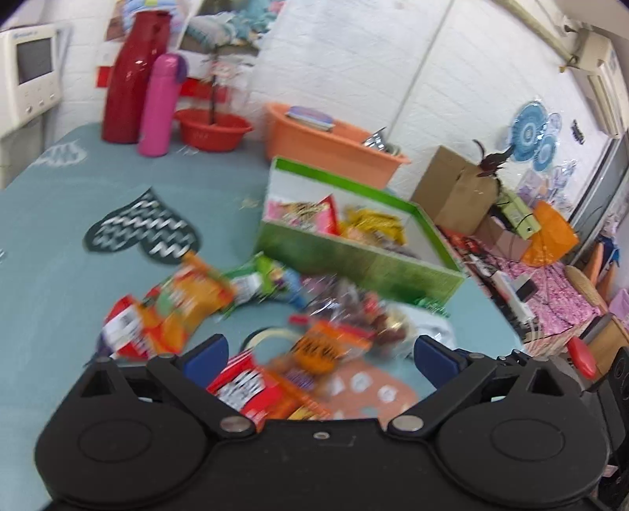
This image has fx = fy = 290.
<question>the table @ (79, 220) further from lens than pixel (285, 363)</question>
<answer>yes</answer>
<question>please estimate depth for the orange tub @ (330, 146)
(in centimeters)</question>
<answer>49.9 centimeters</answer>
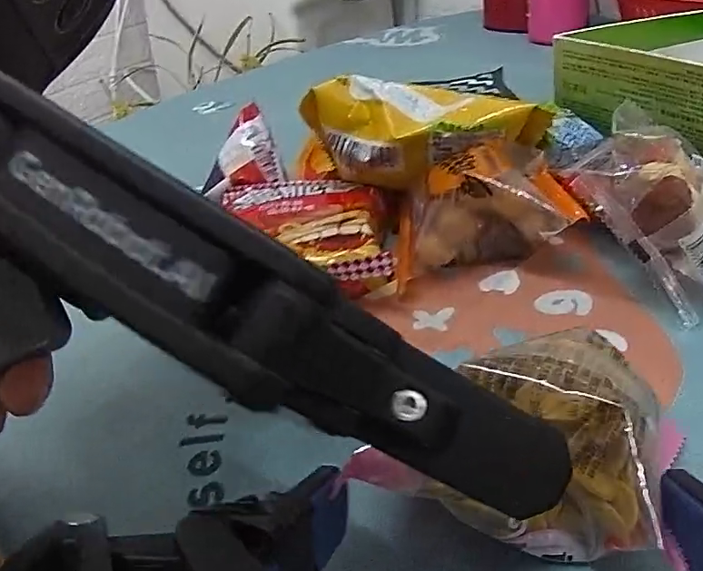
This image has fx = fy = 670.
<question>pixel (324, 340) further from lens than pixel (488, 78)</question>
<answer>no</answer>
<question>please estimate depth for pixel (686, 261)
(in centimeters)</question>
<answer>22.2 centimeters</answer>
